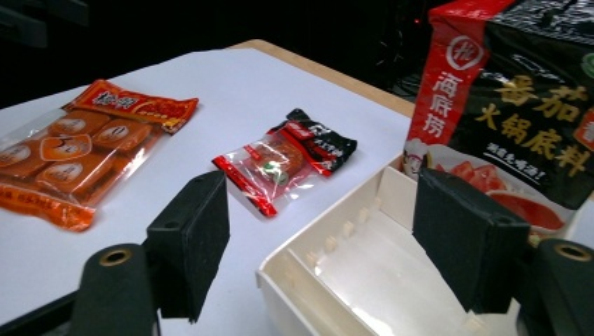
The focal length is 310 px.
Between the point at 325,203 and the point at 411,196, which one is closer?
the point at 411,196

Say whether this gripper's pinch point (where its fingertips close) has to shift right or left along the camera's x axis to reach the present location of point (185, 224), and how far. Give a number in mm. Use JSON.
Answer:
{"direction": "left", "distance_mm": 33}

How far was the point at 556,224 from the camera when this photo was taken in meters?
0.199

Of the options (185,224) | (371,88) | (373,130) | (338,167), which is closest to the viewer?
(185,224)

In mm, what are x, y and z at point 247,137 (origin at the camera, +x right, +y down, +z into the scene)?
(-68, -42, 422)

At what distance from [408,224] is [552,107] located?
15.3 centimetres

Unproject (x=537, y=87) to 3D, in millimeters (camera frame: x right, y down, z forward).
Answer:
(152, -51, 191)

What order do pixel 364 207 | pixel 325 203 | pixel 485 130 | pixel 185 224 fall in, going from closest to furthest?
pixel 185 224
pixel 485 130
pixel 364 207
pixel 325 203

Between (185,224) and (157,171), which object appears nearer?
(185,224)

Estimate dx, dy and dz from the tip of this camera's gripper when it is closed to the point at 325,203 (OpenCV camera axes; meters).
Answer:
(0.023, 0.033, 0.222)

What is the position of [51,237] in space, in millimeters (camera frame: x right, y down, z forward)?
(-244, 69, 300)

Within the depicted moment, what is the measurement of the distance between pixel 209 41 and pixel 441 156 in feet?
4.469

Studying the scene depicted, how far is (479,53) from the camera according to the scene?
211 mm

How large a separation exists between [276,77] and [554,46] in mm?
434

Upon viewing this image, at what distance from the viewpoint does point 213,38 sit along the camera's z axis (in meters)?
1.397

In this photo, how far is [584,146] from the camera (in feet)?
0.586

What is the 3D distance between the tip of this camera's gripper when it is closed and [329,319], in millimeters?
130

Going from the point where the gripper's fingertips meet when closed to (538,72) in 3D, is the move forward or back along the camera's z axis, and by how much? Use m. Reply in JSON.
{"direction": "forward", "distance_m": 0.073}

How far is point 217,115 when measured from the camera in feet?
1.520

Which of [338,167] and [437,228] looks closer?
[437,228]

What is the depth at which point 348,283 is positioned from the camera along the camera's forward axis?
0.870 ft

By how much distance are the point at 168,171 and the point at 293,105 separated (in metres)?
0.215

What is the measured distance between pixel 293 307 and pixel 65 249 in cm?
25.5

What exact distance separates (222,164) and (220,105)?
0.521 ft

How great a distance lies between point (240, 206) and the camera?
1.085 feet

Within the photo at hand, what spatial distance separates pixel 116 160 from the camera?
36.6 cm

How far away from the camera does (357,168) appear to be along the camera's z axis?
1.237ft
